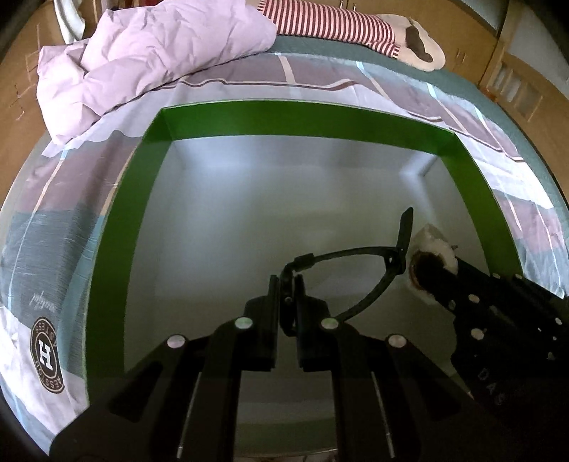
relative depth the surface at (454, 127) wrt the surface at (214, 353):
25.2cm
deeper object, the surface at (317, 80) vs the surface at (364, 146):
the surface at (317, 80)
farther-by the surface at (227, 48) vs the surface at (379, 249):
19.4cm
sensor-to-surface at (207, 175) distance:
18.5cm
